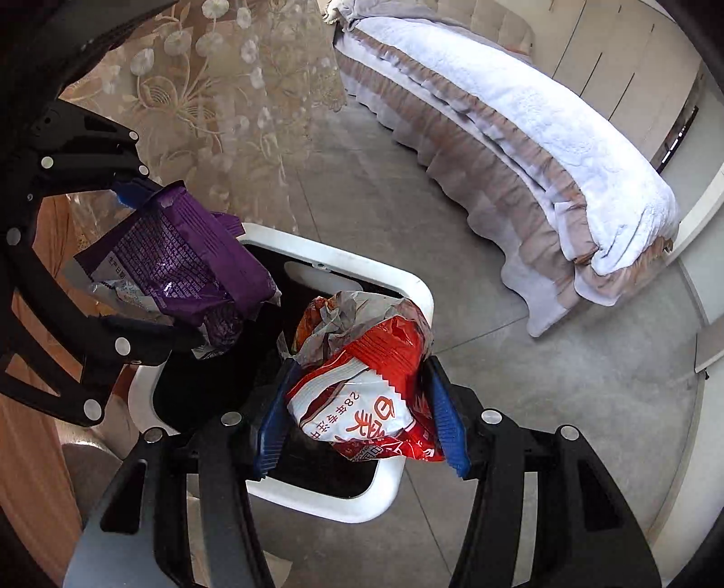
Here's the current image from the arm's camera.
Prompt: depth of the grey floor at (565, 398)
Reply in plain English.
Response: Along the camera's viewing axis, the grey floor at (565, 398) is 51.8 centimeters out.

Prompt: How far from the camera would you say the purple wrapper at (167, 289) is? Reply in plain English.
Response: The purple wrapper at (167, 289) has a depth from the camera of 10.3 centimeters.

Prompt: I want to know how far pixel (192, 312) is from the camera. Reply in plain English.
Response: From where the picture was taken, pixel (192, 312) is about 10.5 centimeters away.

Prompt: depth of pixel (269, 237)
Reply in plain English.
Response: Pixel (269, 237) is at a depth of 24.0 centimeters.

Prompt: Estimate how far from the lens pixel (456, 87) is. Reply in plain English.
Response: The camera is separated from pixel (456, 87) by 56.8 centimeters.

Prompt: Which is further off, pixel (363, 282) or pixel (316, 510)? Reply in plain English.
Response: Ranking pixel (363, 282) and pixel (316, 510) by depth, the farther comes out as pixel (363, 282).

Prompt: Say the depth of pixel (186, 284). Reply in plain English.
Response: The distance from the camera to pixel (186, 284) is 10.6 centimeters.

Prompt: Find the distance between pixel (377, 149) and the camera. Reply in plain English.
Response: The depth of pixel (377, 149) is 89.6 centimeters.

